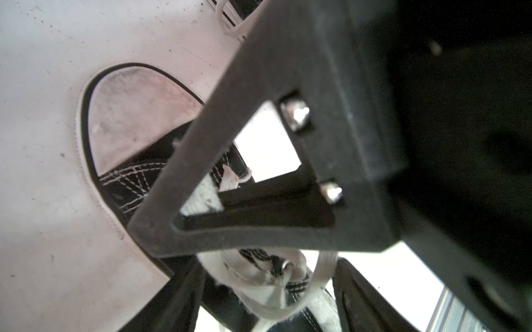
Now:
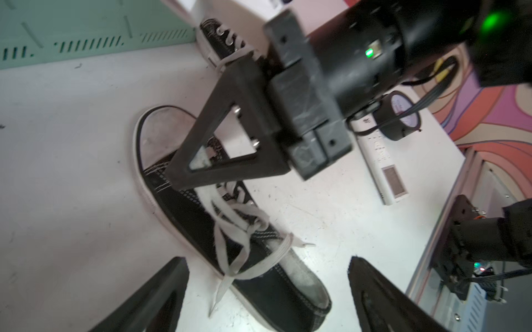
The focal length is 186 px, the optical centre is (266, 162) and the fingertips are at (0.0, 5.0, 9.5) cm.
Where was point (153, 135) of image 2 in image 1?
[110, 117]
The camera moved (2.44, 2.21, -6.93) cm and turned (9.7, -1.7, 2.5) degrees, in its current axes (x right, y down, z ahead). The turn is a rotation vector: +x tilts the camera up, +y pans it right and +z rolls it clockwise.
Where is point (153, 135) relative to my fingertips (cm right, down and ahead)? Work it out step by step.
Same point in image 1: (110, 117)
Lens distortion: small
Corrected for the turn = (110, 117) rotated by (-9.7, 1.7, -2.5) degrees = (121, 156)
Parallax in x = 121 − 153 = -32 px
Pixels from centre = 121 − 266 = -145 px
Depth = (focal length × move right − pixels from centre × move ahead) / parallax = (186 × 2.44 − (-145) × (-6.93)) / (-32) = (453.84 − 1004.85) / (-32) = -551.01 / (-32) = 17.2 cm
Right of the camera = (x − centre x) × depth / focal length = (153 − 266) × 17.2 / 186 = -10.4 cm
Down from the camera = (y − centre y) × depth / focal length = (135 − 162) × 17.2 / 186 = -2.5 cm
From the fingertips = (right, down, depth) − fingertips = (-10.4, -2.5, 17.2) − (0.0, 5.0, 9.5) = (-10.4, -7.5, 7.7) cm
Is that point where the fingertips would close? no
